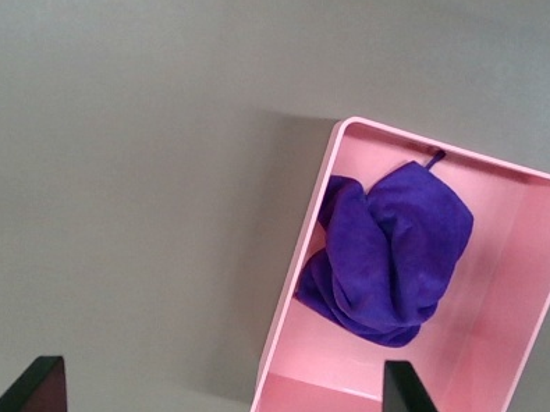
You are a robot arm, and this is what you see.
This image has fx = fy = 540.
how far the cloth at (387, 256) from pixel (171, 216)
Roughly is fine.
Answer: 23 centimeters
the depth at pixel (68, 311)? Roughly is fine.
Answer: 61 centimeters
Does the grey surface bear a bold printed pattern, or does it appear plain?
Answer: The grey surface appears plain, without any bold printed pattern.
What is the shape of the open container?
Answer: The container appears rectangular with rounded corners.
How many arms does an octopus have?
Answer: An octopus has eight arms.
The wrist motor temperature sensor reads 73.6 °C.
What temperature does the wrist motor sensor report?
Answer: 73.6 °C
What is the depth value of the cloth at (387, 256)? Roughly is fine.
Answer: 56 centimeters
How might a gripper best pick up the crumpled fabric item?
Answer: Pinch a raised fold and lift gently.
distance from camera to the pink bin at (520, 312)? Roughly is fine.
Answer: 55 centimeters
